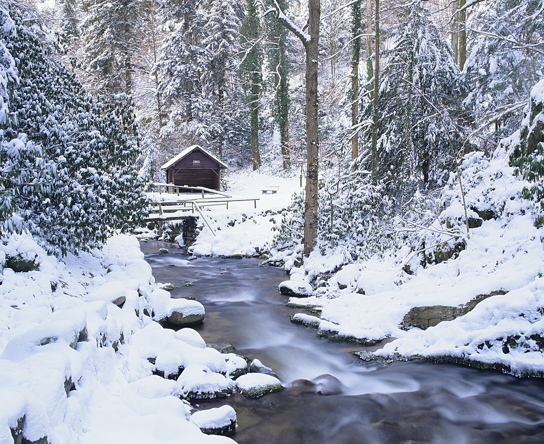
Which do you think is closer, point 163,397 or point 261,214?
point 163,397

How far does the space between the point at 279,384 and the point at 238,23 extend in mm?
37738

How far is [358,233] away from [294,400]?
809 cm

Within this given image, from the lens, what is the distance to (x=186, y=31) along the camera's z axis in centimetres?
3406

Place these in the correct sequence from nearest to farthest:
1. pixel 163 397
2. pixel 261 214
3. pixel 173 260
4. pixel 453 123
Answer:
pixel 163 397, pixel 453 123, pixel 173 260, pixel 261 214

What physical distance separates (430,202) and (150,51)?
1479 inches

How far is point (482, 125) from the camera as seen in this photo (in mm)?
9734

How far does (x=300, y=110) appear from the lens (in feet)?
119

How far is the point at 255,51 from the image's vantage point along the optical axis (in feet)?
113

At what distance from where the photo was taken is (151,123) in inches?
1535

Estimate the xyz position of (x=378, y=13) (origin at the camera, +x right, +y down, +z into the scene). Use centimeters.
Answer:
(377, -738, 1409)

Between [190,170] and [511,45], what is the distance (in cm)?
2452

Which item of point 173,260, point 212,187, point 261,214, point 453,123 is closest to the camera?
point 453,123

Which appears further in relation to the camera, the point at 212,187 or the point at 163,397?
the point at 212,187

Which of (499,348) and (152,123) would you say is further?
(152,123)

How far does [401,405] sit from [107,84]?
31459 millimetres

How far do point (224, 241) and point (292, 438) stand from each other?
49.3 ft

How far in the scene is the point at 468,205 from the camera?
9.16m

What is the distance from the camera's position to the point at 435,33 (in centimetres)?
1422

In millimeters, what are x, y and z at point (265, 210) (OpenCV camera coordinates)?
(-384, -645, 22453)

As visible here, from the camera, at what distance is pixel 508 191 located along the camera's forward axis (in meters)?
8.60

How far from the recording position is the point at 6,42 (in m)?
7.46

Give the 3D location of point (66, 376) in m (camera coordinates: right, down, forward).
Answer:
(-2.06, 1.55, 3.98)
